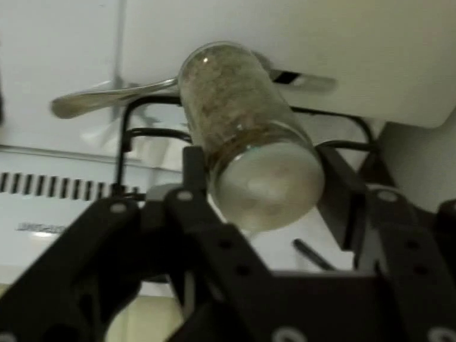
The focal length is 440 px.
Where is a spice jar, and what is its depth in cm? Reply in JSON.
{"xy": [237, 98], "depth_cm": 17.8}
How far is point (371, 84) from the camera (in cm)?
36.7
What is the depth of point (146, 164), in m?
0.411
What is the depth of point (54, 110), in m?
0.394
